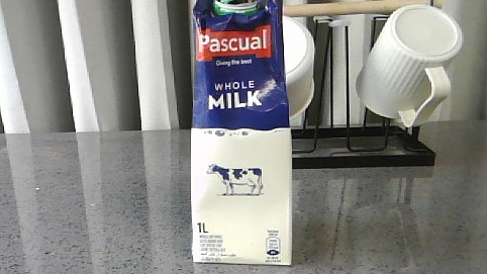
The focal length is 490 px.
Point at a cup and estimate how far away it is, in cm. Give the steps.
Pixel: (402, 82)
Opposite edges: (374, 45), (449, 82)
Size in the image = √((449 - 374)² + (82 - 45)²) = 84 px
True size ≈ 8.6 cm
Depth = focal length · true size / size in the image = 490 · 8.6 / 84 = 50.2 cm
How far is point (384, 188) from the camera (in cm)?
51.1
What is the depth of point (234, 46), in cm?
32.0
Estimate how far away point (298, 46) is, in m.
0.51
